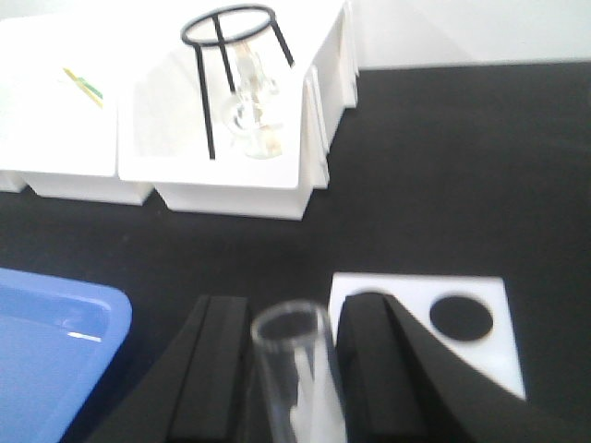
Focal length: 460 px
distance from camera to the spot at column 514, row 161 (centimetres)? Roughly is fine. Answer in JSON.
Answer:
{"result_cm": 36}
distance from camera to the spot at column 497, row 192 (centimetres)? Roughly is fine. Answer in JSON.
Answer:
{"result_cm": 34}
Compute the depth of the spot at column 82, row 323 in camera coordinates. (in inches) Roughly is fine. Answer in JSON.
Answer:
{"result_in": 12}
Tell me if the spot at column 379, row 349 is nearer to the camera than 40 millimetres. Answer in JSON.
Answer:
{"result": false}
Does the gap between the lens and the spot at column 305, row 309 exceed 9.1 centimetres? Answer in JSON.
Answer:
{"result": true}
